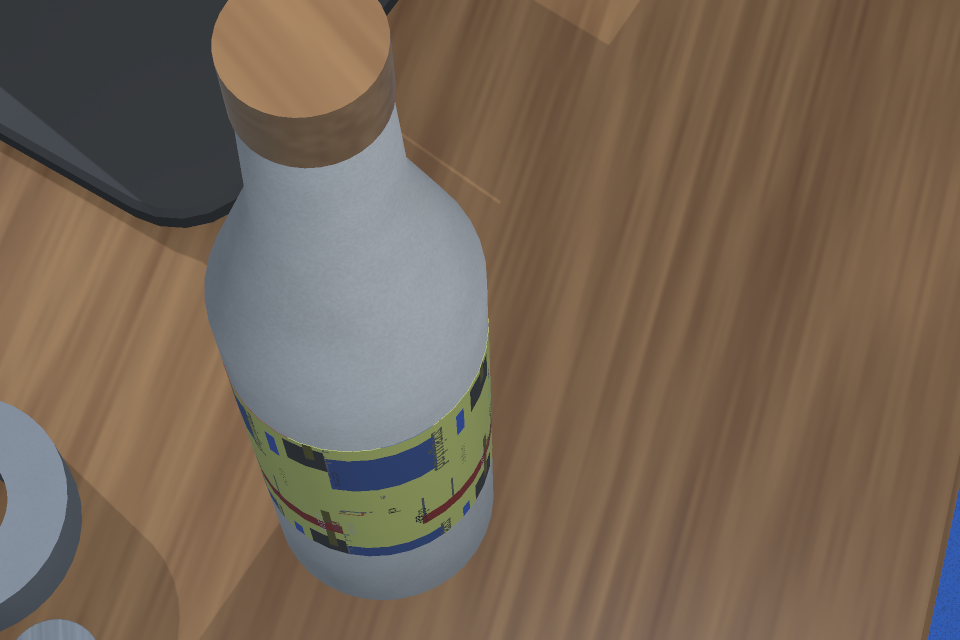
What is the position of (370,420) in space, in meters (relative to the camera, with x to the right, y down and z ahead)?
(-0.023, 0.021, 0.396)

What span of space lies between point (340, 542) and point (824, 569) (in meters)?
0.137

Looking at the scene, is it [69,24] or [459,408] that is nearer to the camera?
[459,408]

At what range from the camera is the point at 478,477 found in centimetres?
47.5

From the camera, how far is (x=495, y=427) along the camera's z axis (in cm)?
53.7

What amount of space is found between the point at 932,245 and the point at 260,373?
0.247 metres

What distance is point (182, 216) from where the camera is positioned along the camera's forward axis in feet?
1.826

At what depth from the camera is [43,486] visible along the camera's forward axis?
1.677 feet

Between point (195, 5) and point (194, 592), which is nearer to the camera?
point (194, 592)

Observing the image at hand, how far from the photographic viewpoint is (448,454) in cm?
43.6

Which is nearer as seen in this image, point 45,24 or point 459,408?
point 459,408

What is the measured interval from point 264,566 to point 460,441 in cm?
10.8

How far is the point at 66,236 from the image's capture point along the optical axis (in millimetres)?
564

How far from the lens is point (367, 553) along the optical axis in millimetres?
478

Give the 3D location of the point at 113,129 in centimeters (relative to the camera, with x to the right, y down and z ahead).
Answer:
(-10.9, -5.7, 56.7)

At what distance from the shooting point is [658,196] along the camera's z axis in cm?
56.6

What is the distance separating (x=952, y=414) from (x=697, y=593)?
9.0cm
